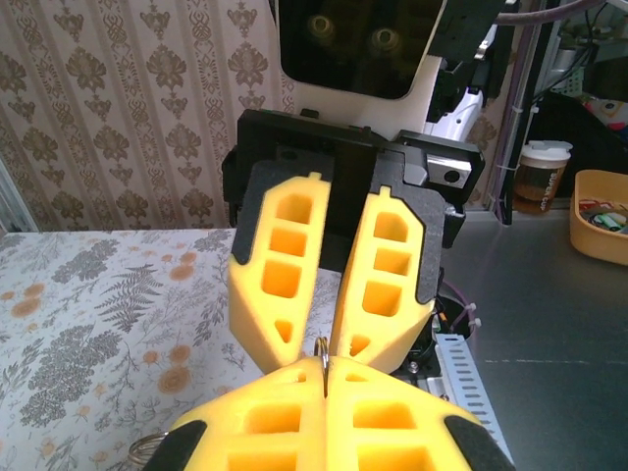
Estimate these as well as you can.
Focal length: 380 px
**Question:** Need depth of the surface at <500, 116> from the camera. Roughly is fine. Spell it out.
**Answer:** Seventy-one centimetres

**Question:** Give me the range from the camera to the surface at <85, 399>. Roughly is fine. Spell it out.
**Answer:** Forty-six centimetres

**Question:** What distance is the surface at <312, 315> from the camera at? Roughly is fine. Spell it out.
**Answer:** Fifty-seven centimetres

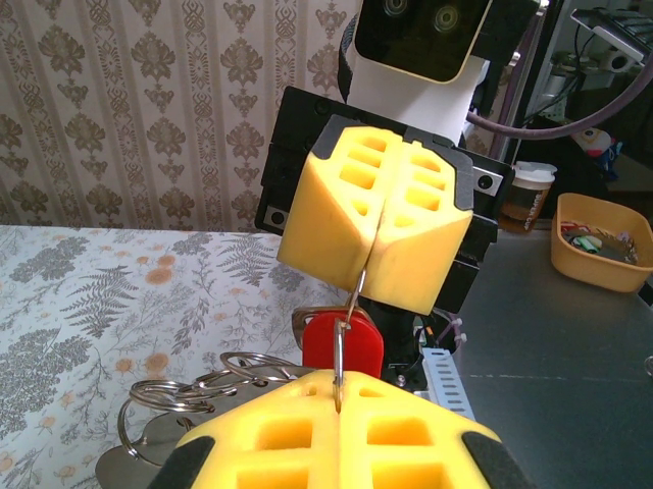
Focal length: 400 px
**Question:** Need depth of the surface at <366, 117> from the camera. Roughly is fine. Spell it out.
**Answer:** Sixteen centimetres

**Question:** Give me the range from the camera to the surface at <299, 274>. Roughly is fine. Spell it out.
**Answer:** Sixty-seven centimetres

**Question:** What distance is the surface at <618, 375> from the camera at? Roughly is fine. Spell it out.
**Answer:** Fifty-four centimetres

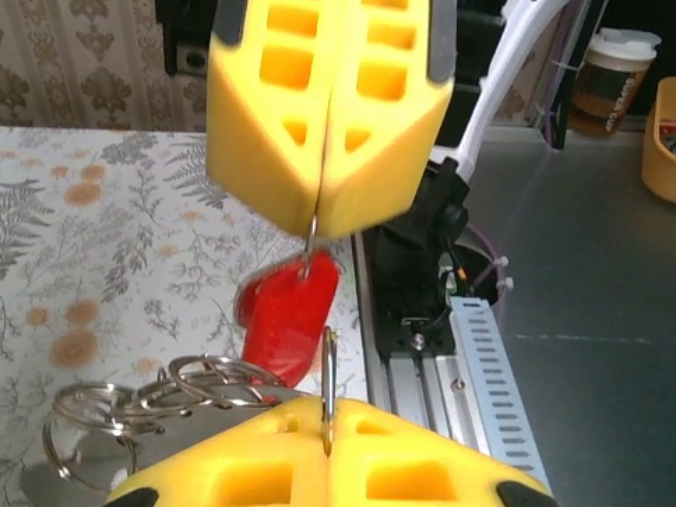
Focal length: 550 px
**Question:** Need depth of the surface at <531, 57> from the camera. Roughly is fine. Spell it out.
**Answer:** Seventy-four centimetres

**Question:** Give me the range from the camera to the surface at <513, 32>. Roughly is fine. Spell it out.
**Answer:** Forty-three centimetres

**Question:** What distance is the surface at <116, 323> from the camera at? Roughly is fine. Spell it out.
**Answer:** Forty-nine centimetres

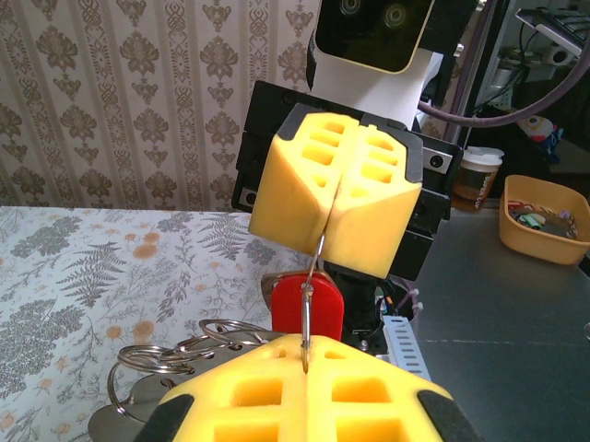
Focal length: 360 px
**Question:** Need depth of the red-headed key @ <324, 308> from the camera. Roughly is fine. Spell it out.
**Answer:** Thirteen centimetres

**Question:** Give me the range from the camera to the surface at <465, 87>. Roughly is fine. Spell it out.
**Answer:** Sixty-eight centimetres

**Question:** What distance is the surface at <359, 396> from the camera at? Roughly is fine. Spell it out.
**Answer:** Seven centimetres

